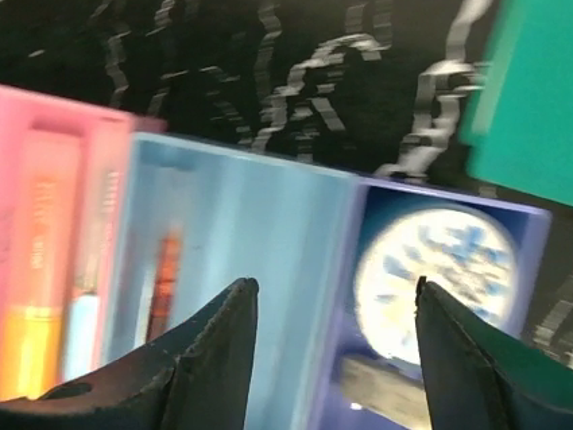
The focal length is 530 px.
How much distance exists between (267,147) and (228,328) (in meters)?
0.145

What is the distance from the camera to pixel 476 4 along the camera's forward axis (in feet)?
0.802

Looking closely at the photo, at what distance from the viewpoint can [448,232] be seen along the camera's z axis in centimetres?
18.3

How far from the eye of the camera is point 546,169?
0.257m

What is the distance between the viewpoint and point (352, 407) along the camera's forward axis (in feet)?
0.878

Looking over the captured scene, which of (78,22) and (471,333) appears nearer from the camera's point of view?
(471,333)

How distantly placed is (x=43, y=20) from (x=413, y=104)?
0.544 feet

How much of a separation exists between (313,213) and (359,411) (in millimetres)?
110

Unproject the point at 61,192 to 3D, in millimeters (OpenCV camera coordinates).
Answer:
(-92, -9, 227)

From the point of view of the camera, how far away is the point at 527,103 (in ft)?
0.824

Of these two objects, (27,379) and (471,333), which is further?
(27,379)

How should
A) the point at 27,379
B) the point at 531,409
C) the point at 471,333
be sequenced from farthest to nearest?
the point at 27,379 > the point at 471,333 > the point at 531,409

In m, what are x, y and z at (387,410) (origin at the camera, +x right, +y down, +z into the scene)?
(0.046, 0.090, 0.237)

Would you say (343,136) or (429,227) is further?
(343,136)

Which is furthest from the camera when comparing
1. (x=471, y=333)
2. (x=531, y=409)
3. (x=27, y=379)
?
(x=27, y=379)

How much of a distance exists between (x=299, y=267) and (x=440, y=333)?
0.458 feet

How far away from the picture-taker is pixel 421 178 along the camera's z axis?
0.839 ft

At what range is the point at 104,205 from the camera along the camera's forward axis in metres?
0.228

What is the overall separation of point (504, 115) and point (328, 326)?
144 millimetres

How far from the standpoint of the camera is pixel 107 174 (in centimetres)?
22.7

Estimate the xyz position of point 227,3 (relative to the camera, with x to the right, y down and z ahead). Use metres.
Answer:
(-0.026, -0.093, 0.237)

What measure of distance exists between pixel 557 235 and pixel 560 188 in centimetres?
2.6

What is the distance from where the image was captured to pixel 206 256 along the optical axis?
0.249 meters
